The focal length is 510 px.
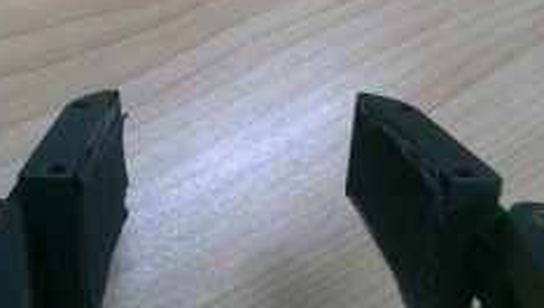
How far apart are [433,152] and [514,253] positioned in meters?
0.019

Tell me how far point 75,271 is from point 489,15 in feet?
0.557

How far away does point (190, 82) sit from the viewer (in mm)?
140

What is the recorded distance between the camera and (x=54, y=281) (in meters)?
0.074

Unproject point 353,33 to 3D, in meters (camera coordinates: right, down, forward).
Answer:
(0.026, -0.039, 0.166)

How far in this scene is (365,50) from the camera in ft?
0.539

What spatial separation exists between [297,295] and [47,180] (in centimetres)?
7.1

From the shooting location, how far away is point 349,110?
0.497 ft

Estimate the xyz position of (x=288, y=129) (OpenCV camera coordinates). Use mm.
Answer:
(4, -7, 143)

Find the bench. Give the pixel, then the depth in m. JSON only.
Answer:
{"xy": [213, 12], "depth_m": 0.153}

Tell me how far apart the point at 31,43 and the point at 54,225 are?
0.079 metres

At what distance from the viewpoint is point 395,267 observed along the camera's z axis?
0.095 m

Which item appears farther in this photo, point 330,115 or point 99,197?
point 330,115

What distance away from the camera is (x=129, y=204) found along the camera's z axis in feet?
0.392

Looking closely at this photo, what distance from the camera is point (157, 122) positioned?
0.431 ft

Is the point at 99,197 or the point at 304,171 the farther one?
the point at 304,171

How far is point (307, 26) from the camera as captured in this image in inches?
6.36

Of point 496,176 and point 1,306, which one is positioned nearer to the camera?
point 1,306
